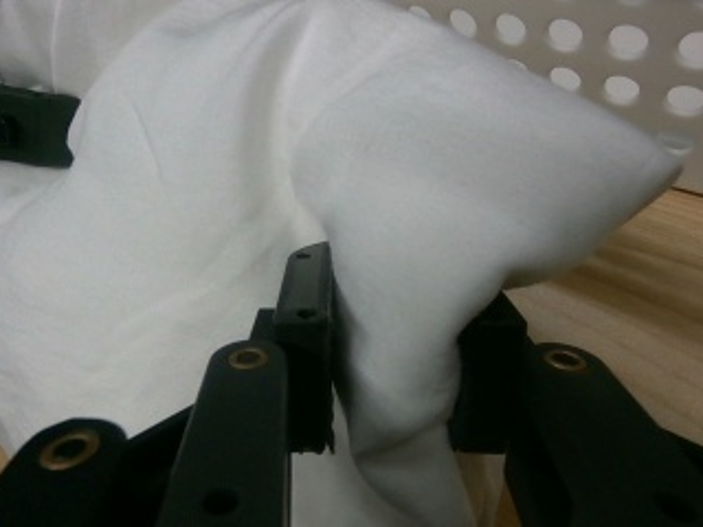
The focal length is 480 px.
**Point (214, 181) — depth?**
10.8 centimeters or so.

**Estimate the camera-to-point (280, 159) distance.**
It's about 10.6 centimeters away.

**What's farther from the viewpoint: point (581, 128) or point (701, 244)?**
Point (701, 244) is deeper.

